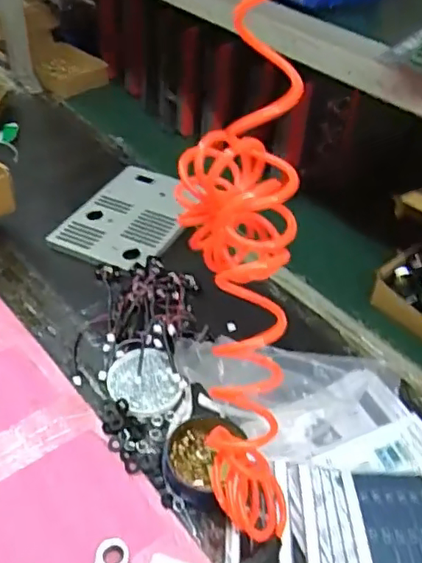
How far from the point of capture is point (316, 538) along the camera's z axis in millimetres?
625

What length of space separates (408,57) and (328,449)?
463 millimetres

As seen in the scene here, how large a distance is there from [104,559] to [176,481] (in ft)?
0.370

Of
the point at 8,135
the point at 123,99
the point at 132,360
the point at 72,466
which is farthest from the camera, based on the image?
the point at 123,99

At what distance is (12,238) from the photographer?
967mm

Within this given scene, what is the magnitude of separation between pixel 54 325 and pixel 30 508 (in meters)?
0.282

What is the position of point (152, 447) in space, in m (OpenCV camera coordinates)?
(-0.072, 0.202, 0.706)

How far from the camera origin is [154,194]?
3.591 feet

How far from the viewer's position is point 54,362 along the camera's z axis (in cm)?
79.4

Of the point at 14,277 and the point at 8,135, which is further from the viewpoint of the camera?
the point at 8,135

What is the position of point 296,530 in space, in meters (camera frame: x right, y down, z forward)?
(0.092, 0.268, 0.631)

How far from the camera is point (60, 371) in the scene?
780 mm

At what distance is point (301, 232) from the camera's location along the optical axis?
101.1 cm

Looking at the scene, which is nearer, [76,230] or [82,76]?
[76,230]

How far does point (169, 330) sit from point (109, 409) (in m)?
0.133

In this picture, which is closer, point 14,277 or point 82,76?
point 14,277

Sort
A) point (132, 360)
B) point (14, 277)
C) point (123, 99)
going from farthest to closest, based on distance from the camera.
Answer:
1. point (123, 99)
2. point (14, 277)
3. point (132, 360)

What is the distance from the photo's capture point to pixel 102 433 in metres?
0.711

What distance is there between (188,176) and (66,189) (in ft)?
1.807

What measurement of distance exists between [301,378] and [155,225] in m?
0.406

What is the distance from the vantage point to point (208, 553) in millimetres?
616

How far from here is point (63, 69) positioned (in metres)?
1.558

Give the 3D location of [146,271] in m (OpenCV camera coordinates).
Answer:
(-0.101, -0.016, 0.895)
